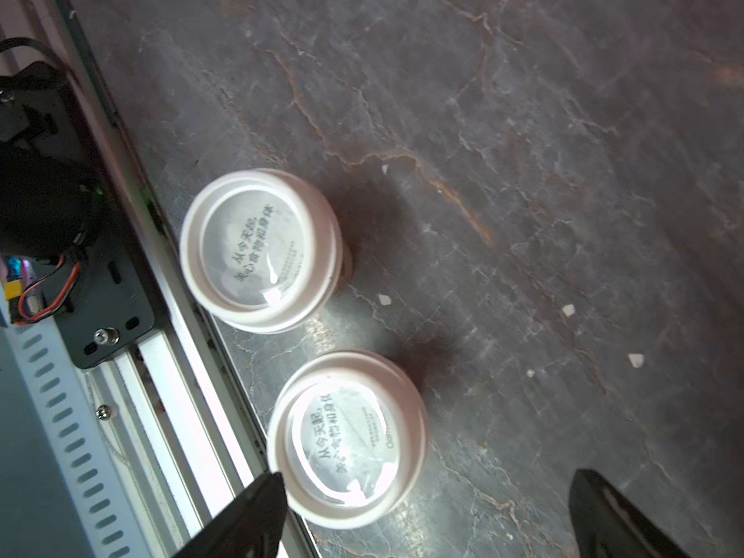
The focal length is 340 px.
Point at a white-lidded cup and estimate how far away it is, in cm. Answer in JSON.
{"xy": [349, 426], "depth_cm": 15.9}
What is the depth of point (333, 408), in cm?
15.8
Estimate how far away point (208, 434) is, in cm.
23.5
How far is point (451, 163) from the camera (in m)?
0.221
